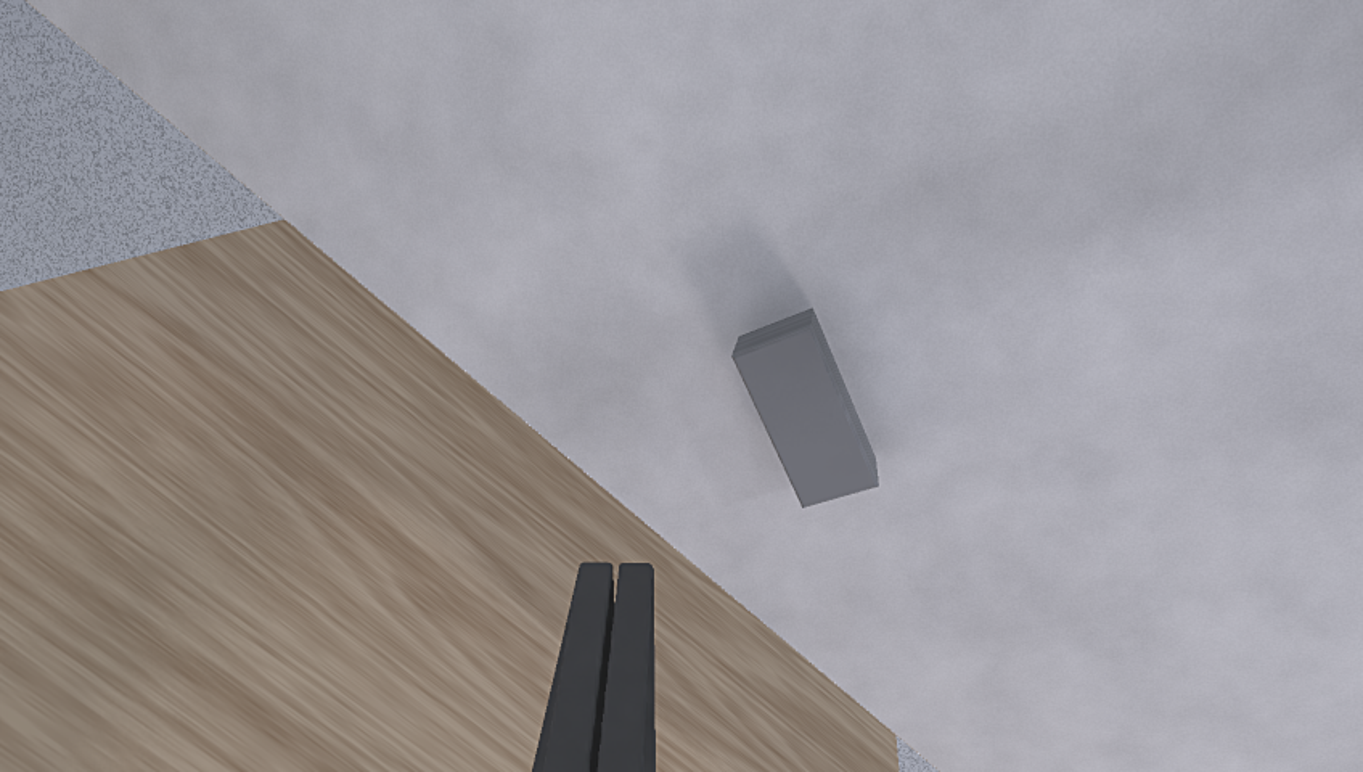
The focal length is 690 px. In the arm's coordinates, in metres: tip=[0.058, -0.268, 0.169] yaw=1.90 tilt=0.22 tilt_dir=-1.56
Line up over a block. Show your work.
Block: at (806, 409)
Where the gripper would land: (722, 355)
Gap right in the image ≈ 0.033 m
Gap up in the image ≈ -0.009 m
Image right, in the arm's axes = (cos(yaw), sin(yaw)) = (cos(1.90), sin(1.90)) = (-0.323, 0.946)
Image up, in the arm's axes = (-sin(yaw), cos(yaw)) = (-0.946, -0.323)
Move = gap right × image right + gap up × image up = 0.033 × (-0.323, 0.946) + (-0.009) × (-0.946, -0.323) = (-0.002, 0.034) m
Goal = tip + move = (0.058, -0.268) + (-0.002, 0.034) = (0.056, -0.234) m
Length of the move = √((-0.002)² + 0.034²) = 0.034 m
Already lined up (within 0.02 m)? 0.034 ≥ 0.02, so no
